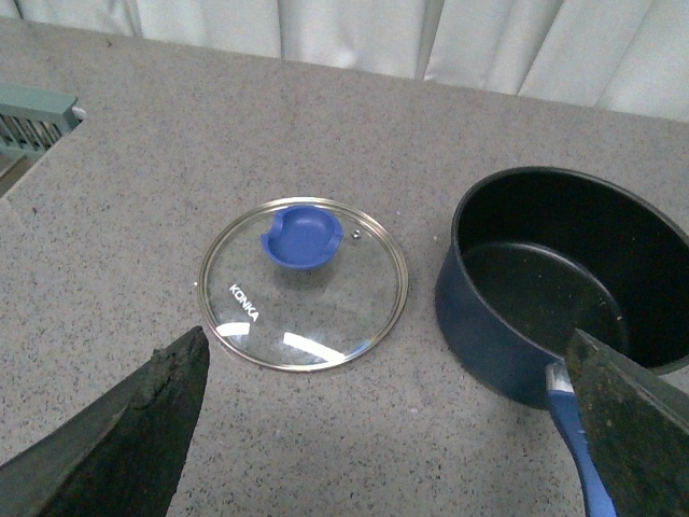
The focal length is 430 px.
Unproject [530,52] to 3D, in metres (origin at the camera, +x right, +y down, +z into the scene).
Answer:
(0.228, -0.262, 0.523)

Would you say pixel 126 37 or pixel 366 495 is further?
pixel 126 37

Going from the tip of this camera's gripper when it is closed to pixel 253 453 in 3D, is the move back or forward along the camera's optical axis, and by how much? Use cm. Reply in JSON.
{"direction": "forward", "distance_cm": 17.2}

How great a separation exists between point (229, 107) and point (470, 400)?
416mm

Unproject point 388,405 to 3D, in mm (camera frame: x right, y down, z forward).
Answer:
(31, 97, 298)

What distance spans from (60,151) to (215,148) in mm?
161

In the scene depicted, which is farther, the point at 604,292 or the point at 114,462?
the point at 604,292

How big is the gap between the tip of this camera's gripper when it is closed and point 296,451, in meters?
0.206

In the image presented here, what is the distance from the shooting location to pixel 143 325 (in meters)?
0.326

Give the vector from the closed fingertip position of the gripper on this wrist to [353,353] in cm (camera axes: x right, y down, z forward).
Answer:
(-0.3, 4.5, 20.8)

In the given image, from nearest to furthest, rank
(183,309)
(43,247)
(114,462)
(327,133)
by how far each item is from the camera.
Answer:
1. (114,462)
2. (183,309)
3. (43,247)
4. (327,133)

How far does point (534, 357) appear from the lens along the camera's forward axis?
24.1 centimetres

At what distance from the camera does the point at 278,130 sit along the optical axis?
0.484 metres

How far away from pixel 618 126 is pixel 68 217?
2.056 feet

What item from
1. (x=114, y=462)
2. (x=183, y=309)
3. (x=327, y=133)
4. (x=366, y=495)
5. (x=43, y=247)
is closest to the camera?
(x=114, y=462)

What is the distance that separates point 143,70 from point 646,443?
63.4cm

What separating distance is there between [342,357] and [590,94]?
0.481m

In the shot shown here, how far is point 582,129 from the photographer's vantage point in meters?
0.523

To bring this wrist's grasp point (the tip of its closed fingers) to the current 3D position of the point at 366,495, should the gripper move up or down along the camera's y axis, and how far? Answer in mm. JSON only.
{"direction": "down", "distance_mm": 123}

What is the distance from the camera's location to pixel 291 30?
56.3 cm

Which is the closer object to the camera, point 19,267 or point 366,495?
point 366,495

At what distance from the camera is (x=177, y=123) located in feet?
1.588

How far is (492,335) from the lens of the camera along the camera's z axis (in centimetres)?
25.8

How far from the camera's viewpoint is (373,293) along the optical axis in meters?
0.353

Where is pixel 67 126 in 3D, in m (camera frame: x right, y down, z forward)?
(-0.323, -0.163, 0.497)

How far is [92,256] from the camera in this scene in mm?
363

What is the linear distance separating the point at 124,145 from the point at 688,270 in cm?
51.5
